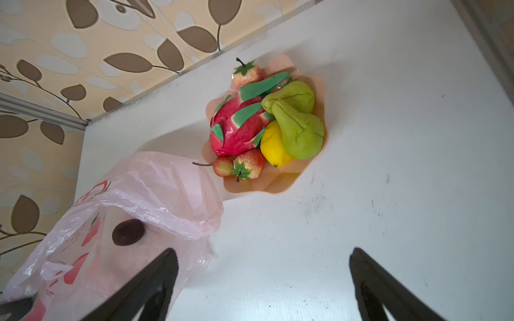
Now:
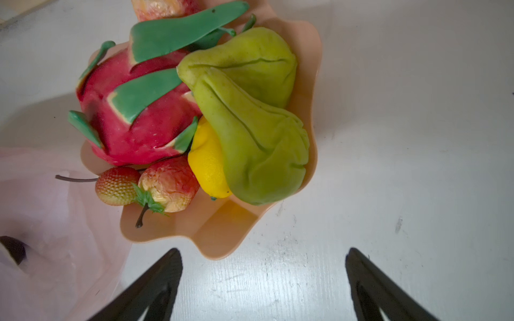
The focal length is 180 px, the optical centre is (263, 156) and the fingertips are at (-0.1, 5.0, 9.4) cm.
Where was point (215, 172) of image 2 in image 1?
[277, 148]
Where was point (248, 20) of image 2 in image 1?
[288, 78]
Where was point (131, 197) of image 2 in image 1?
[230, 170]
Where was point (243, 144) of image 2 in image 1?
[293, 126]
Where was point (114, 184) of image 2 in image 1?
[224, 162]
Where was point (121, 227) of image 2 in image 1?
[225, 187]
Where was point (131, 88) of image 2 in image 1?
[241, 112]
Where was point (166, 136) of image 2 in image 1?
[250, 136]
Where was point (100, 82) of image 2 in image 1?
[225, 112]
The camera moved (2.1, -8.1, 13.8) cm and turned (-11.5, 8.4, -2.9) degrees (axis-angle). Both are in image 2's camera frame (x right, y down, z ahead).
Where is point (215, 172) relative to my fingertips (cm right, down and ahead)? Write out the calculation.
Match in image 1: (277, 148)
Lens distortion: small
Corrected for the turn = (277, 148) rotated by (11.5, -8.4, 2.9) degrees = (252, 111)
Disparity in y = 111 - 172 = -61 px
Pixels from centre = 111 - 156 = -45 px
Depth = (focal length * move down - pixels from centre * move ahead) / disparity = (180 * (-8.1) - (-45) * 13.8) / (-61) = (-1458 - (-621)) / (-61) = -837 / (-61) = 13.7 cm
Right of the camera = (x - centre x) * depth / focal length = (215 - 263) * 13.7 / 180 = -3.7 cm
Down from the camera = (y - centre y) * depth / focal length = (172 - 156) * 13.7 / 180 = 1.2 cm
From the fingertips = (right, down, depth) - fingertips = (-3.7, 1.2, 13.7) - (-0.1, 5.0, 9.4) = (-3.6, -3.8, 4.3) cm
Between the fingers? no
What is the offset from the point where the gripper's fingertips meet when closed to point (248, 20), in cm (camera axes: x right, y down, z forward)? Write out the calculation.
Match in image 1: (288, 78)
Lens distortion: small
Corrected for the turn = (288, 78) rotated by (11.5, -8.4, 2.9) degrees = (268, 32)
Disparity in x = 268 - 248 = 20 px
Pixels from centre = 268 - 263 = 5 px
Depth = (focal length * move right - pixels from centre * move ahead) / disparity = (180 * 2.1 - 5 * 13.8) / 20 = (378 - 69) / 20 = 309 / 20 = 15.4 cm
Right of the camera ≈ -1.3 cm
Down from the camera ≈ -11.0 cm
From the fingertips = (right, down, depth) - fingertips = (-1.3, -11.0, 15.4) - (-0.1, 5.0, 9.4) = (-1.2, -16.0, 6.0) cm
Between the fingers? no
